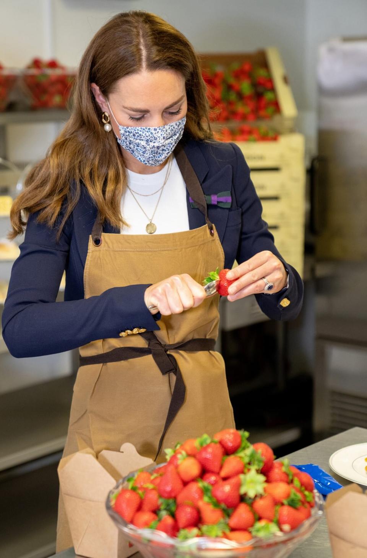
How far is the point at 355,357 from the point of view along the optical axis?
3.15m

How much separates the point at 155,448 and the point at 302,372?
2.63 meters

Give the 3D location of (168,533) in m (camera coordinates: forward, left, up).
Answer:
(0.81, 0.02, -0.31)

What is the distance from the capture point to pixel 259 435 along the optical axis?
132 inches

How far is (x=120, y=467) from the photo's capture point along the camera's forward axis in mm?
1049

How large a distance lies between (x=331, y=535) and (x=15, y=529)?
1794 mm

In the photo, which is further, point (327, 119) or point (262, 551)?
point (327, 119)

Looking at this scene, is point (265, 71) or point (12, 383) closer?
point (12, 383)

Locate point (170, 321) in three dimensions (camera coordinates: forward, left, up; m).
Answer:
(1.43, 0.03, -0.09)

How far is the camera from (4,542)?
2312 millimetres

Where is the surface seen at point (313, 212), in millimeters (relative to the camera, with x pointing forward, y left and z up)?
(3135, -612, 314)

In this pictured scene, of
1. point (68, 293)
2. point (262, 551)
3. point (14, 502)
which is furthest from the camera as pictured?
point (14, 502)

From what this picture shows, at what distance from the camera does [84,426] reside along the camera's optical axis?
4.64 feet

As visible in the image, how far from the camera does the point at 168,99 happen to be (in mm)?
1331

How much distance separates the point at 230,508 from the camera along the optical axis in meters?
0.84

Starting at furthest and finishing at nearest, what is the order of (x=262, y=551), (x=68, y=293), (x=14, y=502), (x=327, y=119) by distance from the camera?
(x=327, y=119), (x=14, y=502), (x=68, y=293), (x=262, y=551)

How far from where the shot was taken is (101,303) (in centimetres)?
124

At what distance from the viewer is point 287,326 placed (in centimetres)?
379

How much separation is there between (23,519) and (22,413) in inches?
17.3

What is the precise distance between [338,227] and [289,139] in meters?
0.46

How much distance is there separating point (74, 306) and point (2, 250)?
1362mm

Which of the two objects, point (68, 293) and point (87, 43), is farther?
point (87, 43)

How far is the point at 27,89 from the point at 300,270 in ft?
5.02
